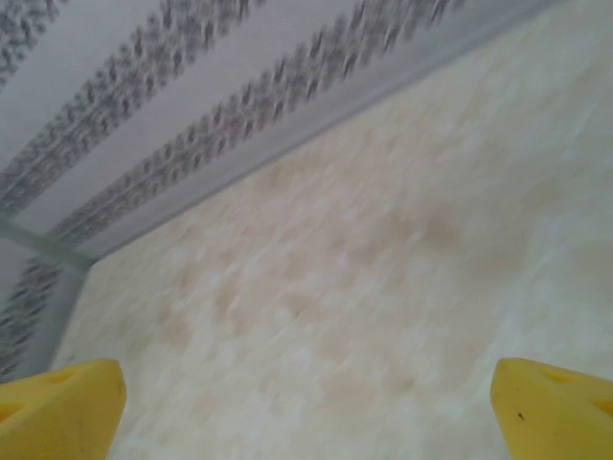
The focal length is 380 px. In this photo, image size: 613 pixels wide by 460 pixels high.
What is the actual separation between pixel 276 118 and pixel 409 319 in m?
0.349

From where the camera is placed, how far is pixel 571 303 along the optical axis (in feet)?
0.801

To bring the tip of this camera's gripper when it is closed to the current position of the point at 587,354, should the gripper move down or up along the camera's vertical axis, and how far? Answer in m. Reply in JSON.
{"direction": "down", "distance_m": 0.038}

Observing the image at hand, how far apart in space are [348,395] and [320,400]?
0.027 metres

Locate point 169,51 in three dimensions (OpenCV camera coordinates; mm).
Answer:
(-170, -226, 462)

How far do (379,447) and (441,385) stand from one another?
0.063 metres

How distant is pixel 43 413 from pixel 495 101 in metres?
0.405

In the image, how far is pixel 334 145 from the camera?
0.477m

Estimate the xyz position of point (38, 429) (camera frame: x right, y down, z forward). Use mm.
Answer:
(-47, 34, 65)

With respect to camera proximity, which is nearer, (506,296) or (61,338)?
(506,296)

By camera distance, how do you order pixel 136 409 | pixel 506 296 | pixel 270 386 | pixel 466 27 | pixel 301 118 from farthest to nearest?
pixel 301 118
pixel 136 409
pixel 466 27
pixel 270 386
pixel 506 296

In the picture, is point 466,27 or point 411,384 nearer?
point 411,384

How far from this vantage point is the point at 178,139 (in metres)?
0.573

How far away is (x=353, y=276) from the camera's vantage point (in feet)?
1.174

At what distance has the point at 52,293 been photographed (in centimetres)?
78.0

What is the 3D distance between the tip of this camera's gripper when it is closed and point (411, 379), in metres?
0.217

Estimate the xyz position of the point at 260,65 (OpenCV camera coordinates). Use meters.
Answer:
(-0.059, -0.211, 0.470)

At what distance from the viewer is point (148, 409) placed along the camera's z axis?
44.7cm

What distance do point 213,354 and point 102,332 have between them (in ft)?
0.961

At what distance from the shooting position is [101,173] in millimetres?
639

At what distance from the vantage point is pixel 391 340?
1.004 ft

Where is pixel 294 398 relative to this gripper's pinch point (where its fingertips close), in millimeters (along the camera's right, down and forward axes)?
(-12, 111, 242)

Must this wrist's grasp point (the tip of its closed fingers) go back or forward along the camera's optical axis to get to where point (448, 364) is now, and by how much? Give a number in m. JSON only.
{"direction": "forward", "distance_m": 0.178}

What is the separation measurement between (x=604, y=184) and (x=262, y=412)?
0.333 meters

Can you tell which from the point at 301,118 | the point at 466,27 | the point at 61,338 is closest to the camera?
the point at 466,27

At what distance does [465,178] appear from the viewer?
1.107ft

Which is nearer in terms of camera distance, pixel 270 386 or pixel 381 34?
pixel 270 386
